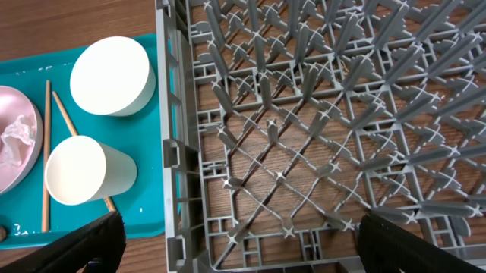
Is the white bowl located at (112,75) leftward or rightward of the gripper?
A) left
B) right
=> A
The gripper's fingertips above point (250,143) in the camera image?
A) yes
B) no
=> B
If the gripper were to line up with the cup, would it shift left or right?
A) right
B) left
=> B
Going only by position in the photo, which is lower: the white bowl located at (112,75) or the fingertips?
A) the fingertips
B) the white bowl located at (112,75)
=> A
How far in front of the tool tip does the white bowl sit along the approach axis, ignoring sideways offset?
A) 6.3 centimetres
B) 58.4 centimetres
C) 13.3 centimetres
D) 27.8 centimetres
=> D
